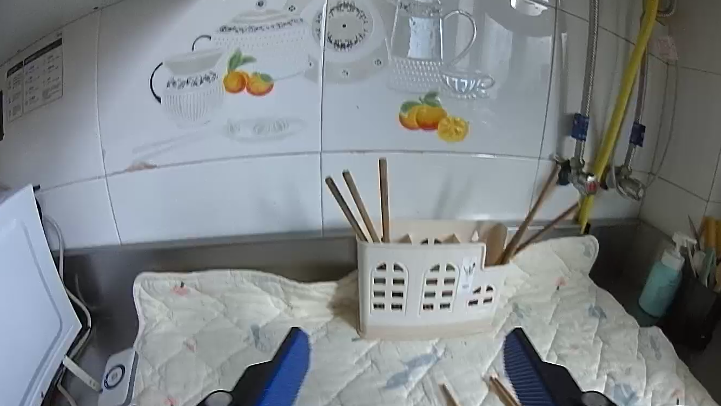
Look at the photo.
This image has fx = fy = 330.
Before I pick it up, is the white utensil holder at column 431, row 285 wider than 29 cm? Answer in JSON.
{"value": false}
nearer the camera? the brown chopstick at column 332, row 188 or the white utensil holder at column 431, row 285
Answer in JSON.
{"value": "brown chopstick"}
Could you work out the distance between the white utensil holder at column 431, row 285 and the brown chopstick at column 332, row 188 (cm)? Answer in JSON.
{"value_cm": 16.9}
